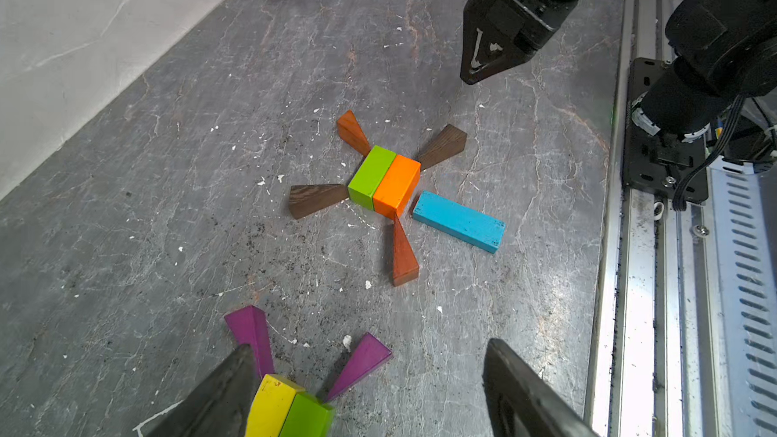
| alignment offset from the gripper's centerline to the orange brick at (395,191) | right 3 centimetres / down 5 centimetres |
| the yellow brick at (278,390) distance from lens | 23 centimetres |
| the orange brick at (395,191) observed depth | 31 centimetres |
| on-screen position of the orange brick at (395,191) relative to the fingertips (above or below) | above |
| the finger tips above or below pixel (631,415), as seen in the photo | above |
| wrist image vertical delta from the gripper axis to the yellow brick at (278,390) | down 14 centimetres |
